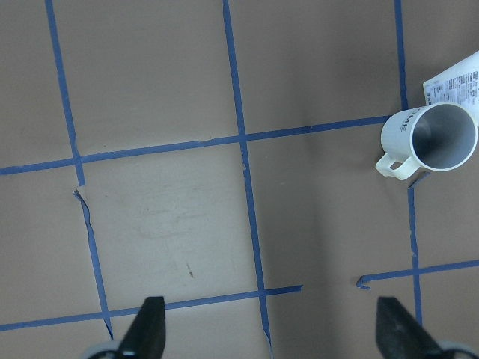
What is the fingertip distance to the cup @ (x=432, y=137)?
Approximately 0.448 metres
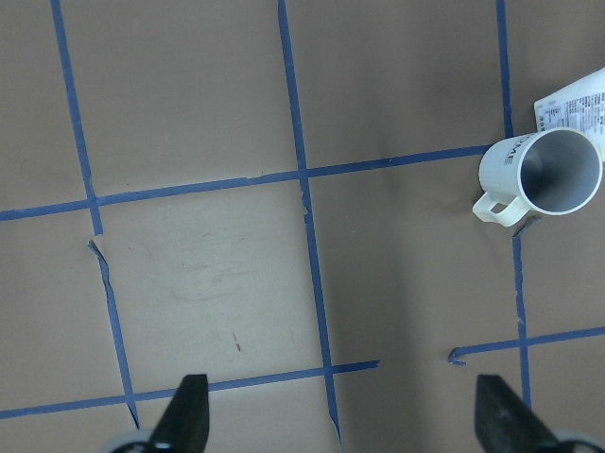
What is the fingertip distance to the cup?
Approximately 0.442 metres
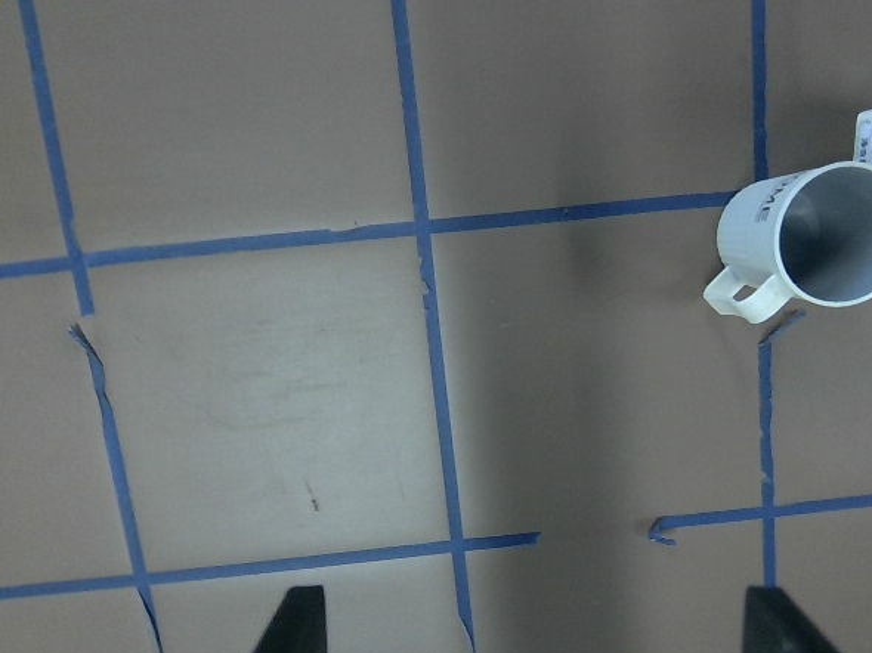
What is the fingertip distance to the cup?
Approximately 0.419 metres
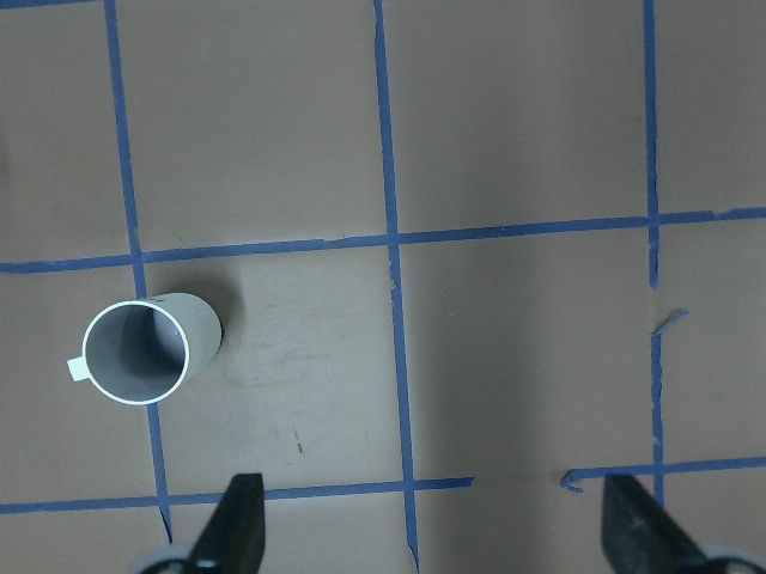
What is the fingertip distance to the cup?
Approximately 0.429 metres
